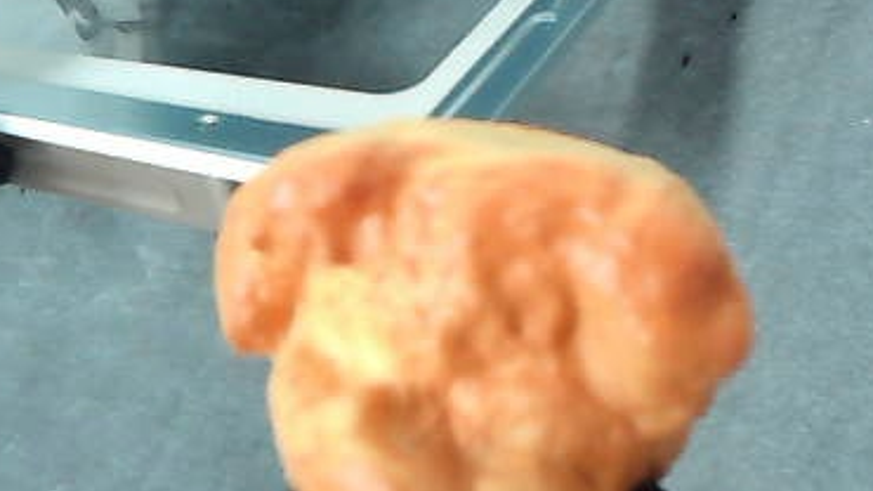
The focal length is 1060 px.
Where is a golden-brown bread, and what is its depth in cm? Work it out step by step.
Pixel: (503, 312)
Edges: (226, 221), (671, 460)
Apparent span = √((671 − 226)² + (460 − 221)²) = 505 px
True span ≈ 4.3 cm
Depth = focal length × true span ÷ apparent span = 1060 × 4.3 ÷ 505 = 9.0 cm
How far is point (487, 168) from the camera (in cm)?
9.1
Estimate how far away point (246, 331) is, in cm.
9.1
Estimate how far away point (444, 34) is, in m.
0.415
